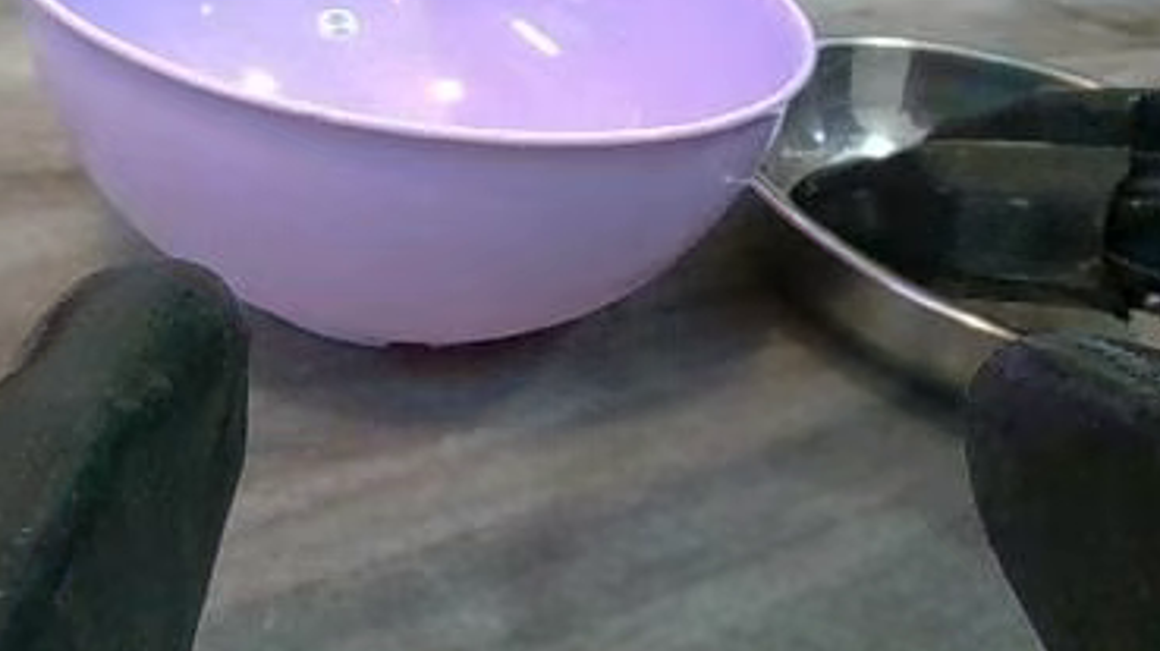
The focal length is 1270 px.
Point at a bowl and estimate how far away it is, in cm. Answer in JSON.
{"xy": [403, 73], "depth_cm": 29.0}
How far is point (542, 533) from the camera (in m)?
0.200
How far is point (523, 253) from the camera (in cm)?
19.0
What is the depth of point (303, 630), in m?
0.175
